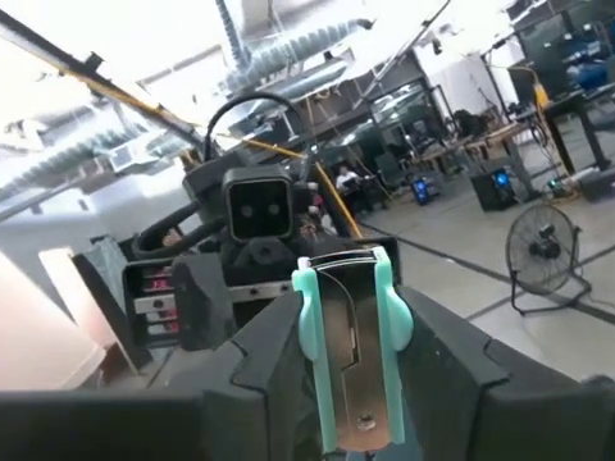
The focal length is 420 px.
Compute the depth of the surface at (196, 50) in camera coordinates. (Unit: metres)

4.31 m.

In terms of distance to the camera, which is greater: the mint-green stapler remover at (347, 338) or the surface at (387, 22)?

The surface at (387, 22).

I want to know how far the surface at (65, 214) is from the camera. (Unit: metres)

5.33 m.

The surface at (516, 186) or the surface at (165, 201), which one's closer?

The surface at (516, 186).

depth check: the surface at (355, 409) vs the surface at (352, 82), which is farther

The surface at (352, 82).

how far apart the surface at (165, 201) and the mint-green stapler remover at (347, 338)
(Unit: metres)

6.09 m.

